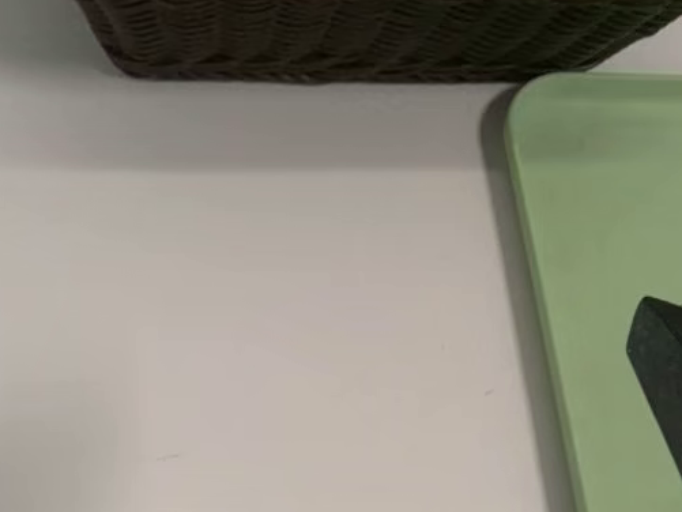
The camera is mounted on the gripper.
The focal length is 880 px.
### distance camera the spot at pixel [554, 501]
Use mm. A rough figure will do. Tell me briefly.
Around 327 mm.

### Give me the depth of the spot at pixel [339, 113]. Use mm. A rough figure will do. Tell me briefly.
406 mm from the camera.

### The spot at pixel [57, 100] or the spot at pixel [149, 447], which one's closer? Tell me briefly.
The spot at pixel [149, 447] is the nearer one.

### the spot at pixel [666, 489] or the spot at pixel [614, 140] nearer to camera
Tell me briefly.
The spot at pixel [666, 489] is closest.

